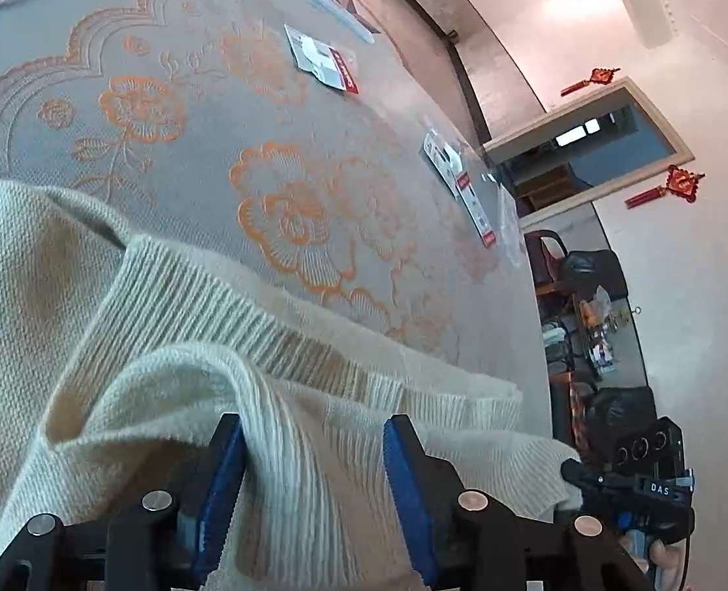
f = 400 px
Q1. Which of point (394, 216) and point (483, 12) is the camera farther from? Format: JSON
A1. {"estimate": "point (483, 12)"}

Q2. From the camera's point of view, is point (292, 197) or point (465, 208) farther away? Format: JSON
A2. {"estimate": "point (465, 208)"}

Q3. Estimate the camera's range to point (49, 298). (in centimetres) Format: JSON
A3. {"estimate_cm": 11}

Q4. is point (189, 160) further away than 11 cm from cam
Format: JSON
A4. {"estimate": true}

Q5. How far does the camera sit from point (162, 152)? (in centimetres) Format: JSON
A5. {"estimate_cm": 19}

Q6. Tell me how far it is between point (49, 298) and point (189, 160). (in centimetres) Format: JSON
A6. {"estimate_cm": 12}

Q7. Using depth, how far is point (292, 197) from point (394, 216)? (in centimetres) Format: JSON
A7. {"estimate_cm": 13}

